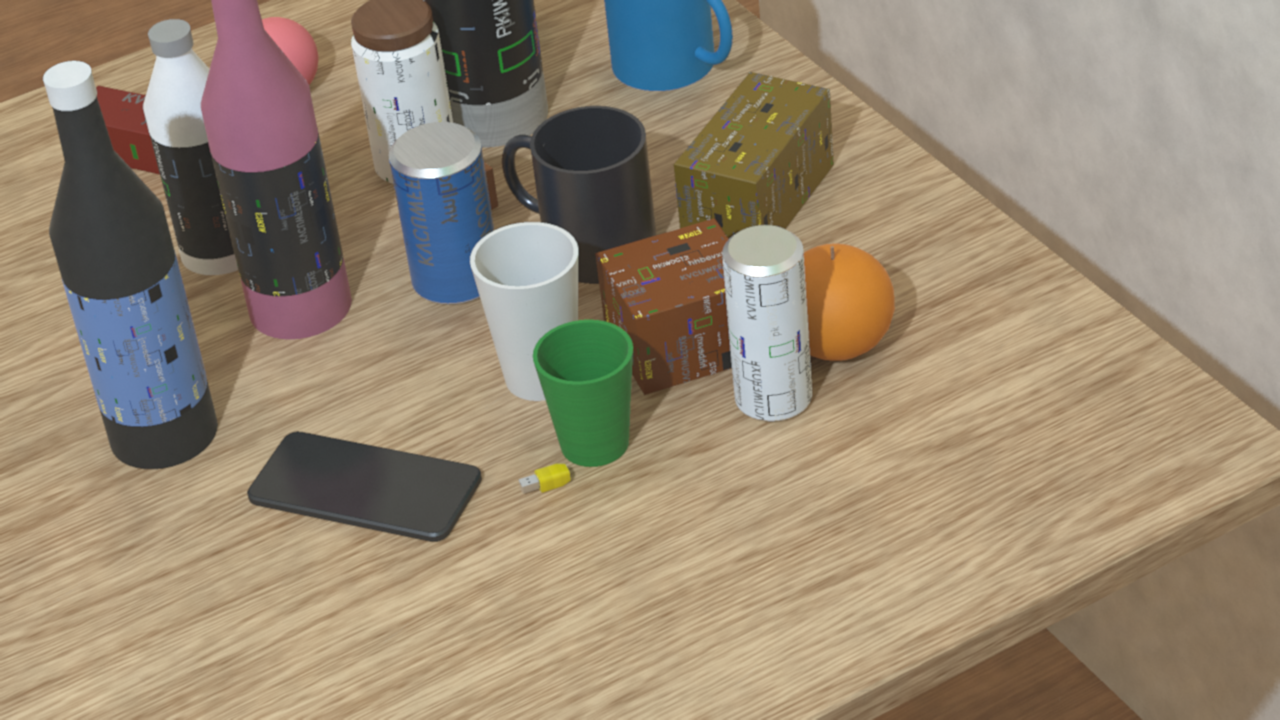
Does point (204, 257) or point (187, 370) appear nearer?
point (187, 370)

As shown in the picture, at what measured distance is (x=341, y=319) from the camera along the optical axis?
1.95m

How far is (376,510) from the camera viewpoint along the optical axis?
1781 millimetres

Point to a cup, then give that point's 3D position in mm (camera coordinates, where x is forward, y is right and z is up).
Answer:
(525,294), at (1790, -76, 44)

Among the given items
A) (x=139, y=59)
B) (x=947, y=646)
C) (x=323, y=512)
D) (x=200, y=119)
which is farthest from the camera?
(x=139, y=59)

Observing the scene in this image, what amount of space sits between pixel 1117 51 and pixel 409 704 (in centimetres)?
81.5

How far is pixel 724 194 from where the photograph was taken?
1938 mm

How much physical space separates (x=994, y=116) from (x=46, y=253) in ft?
2.65

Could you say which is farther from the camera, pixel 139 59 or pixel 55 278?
pixel 139 59

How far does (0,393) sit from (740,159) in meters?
0.56

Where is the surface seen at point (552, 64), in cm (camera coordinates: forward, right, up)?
(218.6, -7.1, 24.1)

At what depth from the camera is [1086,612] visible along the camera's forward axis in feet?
8.26

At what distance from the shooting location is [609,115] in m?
1.96

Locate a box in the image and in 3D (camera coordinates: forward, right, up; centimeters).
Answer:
(670,304), at (182.3, 2.1, 3.8)

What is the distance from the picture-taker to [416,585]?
5.691 feet

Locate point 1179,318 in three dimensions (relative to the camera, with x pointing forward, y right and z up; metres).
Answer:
(2.169, 0.436, 0.034)

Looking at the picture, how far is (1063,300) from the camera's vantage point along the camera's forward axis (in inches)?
74.73

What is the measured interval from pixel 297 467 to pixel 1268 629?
87.9 centimetres

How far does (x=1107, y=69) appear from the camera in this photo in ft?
6.95
